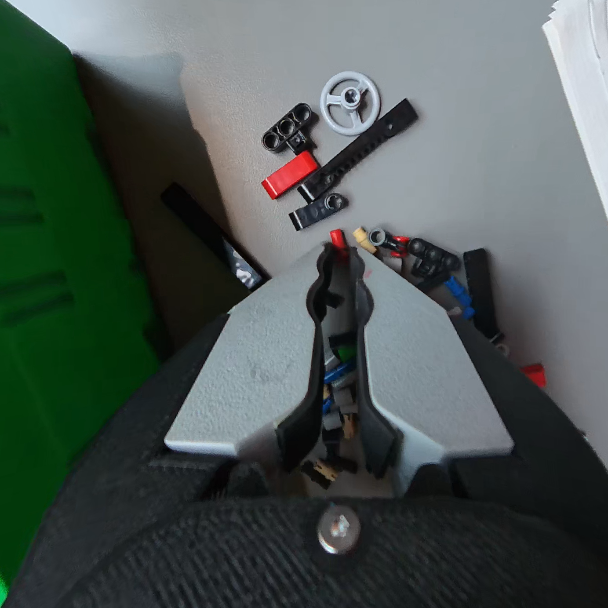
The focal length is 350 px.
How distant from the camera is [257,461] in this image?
0.069m

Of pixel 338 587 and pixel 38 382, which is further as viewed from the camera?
pixel 38 382

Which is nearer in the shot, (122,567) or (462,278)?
(122,567)

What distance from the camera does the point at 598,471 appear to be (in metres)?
0.057

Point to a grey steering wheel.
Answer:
[351, 103]

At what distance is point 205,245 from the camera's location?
0.158m

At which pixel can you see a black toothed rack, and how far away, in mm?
(365, 144), 133 mm

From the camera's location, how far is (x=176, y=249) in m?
0.160

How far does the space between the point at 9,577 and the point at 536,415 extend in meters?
0.105

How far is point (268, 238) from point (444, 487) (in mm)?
120

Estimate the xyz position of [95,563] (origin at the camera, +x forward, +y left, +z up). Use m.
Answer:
(0.055, 0.028, -0.035)

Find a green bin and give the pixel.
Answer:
(12, 224)

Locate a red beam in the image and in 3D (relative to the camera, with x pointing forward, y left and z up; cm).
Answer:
[289,174], at (14.0, 0.4, 5.2)

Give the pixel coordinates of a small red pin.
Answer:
(337,239)

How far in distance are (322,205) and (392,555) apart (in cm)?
12.0

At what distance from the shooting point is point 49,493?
3.52 inches

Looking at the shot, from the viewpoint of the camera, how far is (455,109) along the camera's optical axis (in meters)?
0.133

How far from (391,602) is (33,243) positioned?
11.4 cm

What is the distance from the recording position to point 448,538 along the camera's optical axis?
4.9 centimetres

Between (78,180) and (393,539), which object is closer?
(393,539)

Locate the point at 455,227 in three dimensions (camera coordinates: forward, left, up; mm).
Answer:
(145, -67, 34)

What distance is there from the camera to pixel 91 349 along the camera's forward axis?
116 mm
